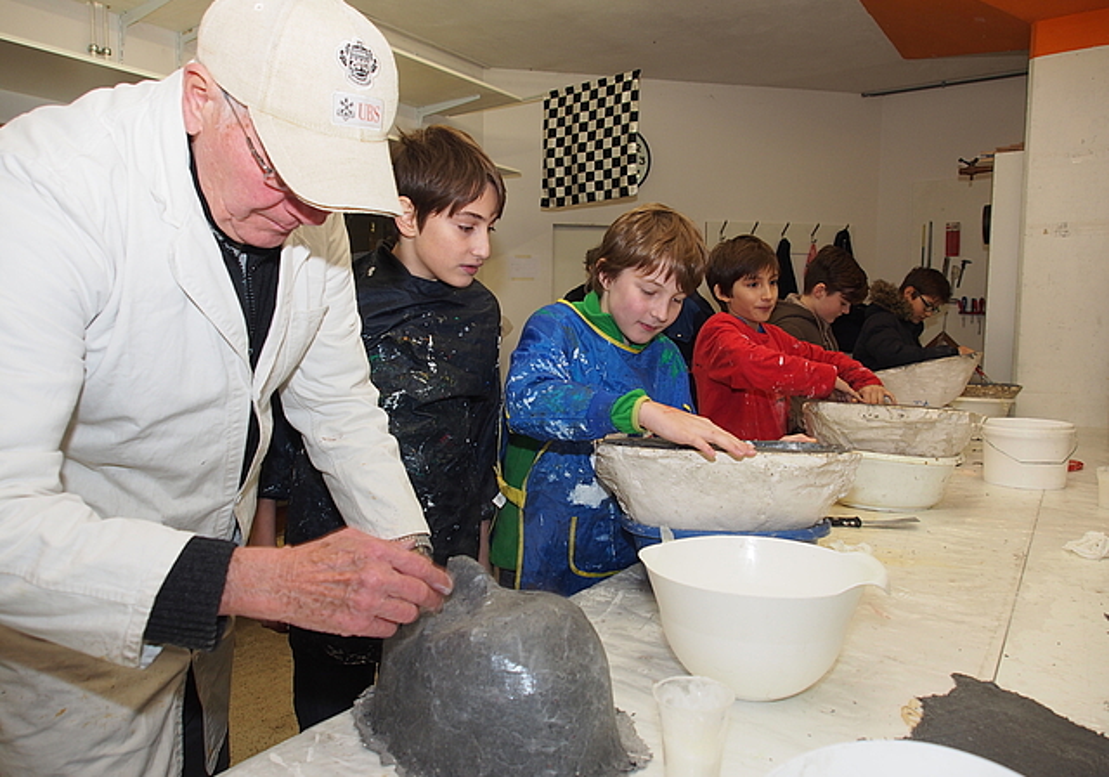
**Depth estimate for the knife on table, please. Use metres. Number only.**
1.83

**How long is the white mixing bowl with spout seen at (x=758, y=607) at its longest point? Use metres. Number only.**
0.26

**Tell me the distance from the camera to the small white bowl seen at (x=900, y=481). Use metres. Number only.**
1.91

